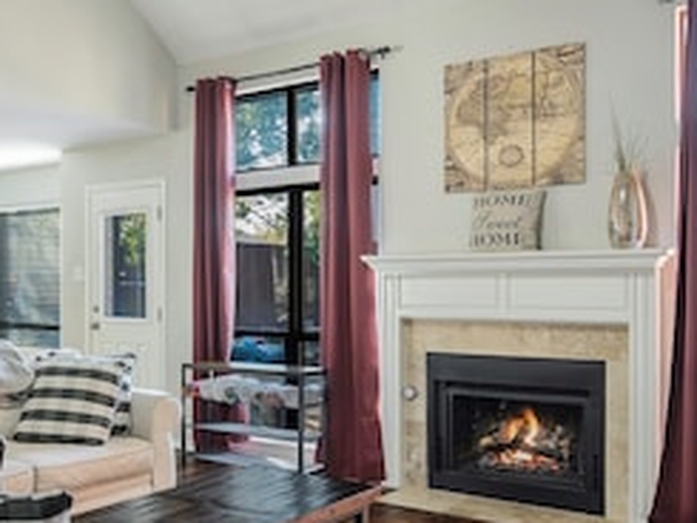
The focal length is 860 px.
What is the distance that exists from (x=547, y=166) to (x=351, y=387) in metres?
1.67

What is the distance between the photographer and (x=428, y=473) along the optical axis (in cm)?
488

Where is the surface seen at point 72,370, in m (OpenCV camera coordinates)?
(-1.30, 0.51, 3.88)

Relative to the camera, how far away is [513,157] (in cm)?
475

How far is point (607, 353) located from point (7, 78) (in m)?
3.57

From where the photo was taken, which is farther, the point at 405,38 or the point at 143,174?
the point at 143,174

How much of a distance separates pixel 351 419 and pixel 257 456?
0.89 meters

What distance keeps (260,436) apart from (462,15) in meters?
2.67

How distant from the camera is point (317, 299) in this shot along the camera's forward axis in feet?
18.5

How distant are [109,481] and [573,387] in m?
2.35

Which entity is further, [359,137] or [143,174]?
[143,174]

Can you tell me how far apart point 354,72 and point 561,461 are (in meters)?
2.47

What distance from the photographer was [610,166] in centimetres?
448

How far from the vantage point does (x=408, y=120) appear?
200 inches

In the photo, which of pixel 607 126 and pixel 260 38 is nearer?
pixel 607 126

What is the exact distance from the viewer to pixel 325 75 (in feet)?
17.1

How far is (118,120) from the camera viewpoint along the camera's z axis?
562 cm

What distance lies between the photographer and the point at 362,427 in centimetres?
507

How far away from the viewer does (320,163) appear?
5.40 metres

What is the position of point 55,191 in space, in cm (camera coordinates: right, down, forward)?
(-267, -63, 752)

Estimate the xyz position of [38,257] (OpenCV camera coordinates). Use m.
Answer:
(-2.93, -0.04, 7.76)
